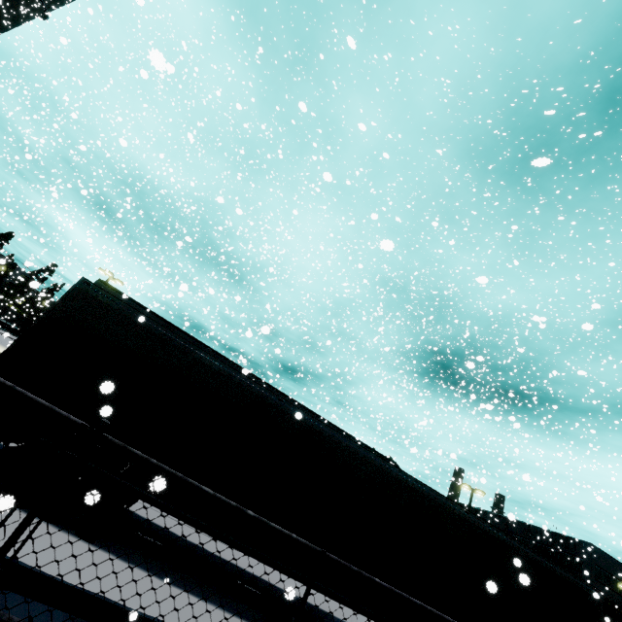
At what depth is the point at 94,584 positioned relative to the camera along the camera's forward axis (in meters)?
4.29

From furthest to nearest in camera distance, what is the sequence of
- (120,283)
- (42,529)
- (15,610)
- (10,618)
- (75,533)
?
(120,283) > (75,533) > (42,529) > (15,610) > (10,618)

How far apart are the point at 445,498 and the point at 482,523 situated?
123 centimetres

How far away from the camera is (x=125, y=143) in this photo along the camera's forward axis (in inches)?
329

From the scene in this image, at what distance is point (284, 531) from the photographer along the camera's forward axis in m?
2.54

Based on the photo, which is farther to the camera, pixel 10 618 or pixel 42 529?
pixel 42 529

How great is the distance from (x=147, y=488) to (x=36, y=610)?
1883 millimetres

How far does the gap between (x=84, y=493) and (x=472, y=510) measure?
8016 centimetres

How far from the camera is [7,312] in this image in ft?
197

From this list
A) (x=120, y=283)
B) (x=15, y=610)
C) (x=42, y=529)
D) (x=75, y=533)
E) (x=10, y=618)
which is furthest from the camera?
(x=120, y=283)

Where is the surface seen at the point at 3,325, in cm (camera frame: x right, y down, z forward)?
(-6027, 276, 6094)

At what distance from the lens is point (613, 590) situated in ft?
150

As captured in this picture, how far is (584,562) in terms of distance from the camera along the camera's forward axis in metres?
45.8

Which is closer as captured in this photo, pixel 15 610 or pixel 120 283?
pixel 15 610

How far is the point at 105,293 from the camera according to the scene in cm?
657

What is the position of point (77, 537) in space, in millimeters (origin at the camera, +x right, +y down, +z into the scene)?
(-3890, 3777, 5176)

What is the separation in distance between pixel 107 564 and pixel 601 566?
7052 centimetres

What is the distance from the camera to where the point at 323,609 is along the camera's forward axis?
27.6 ft

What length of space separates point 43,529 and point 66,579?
128cm

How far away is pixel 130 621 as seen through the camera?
13.8 feet

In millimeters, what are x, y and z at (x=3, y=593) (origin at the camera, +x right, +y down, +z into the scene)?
(-1846, 1694, 1866)

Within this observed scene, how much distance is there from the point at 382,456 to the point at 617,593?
50.6 m
